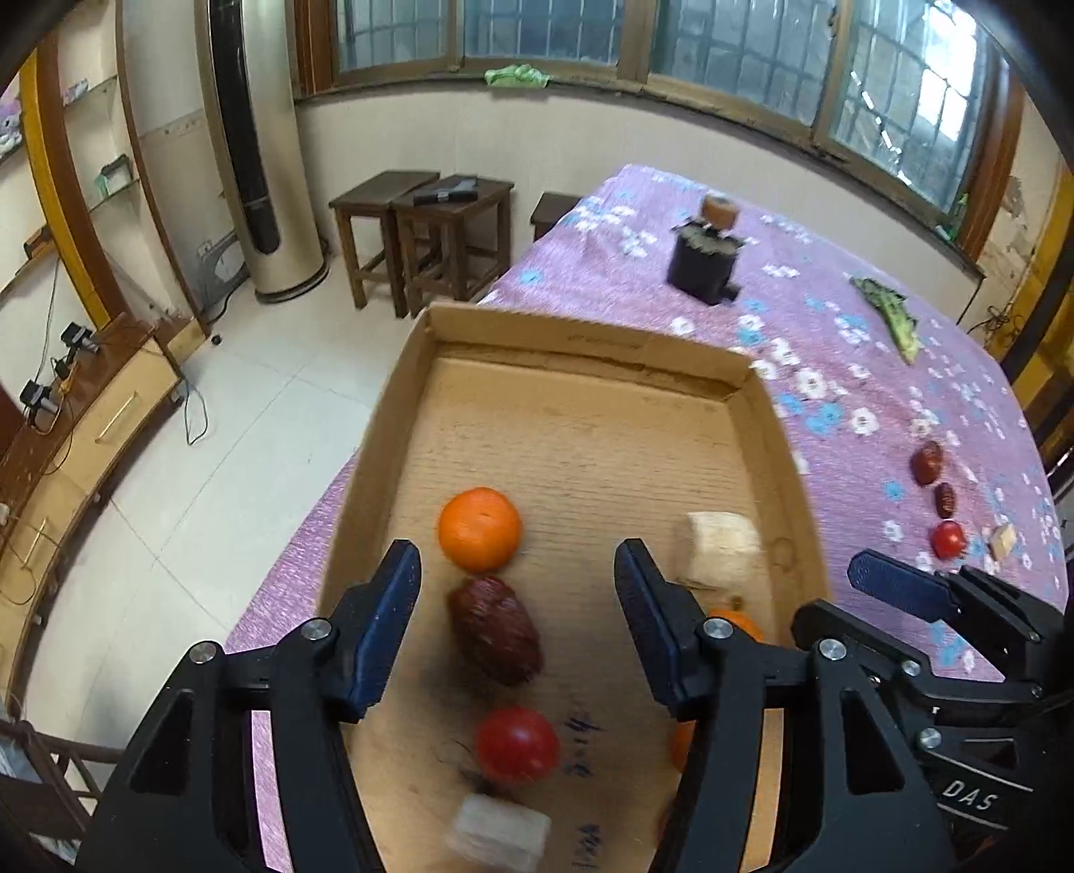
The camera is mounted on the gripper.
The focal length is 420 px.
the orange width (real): 3.3 cm.
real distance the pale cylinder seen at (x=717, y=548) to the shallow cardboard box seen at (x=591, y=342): 13.2 cm.
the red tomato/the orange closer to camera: The red tomato.
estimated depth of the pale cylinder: 15.2 cm.
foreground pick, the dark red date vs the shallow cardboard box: The dark red date.
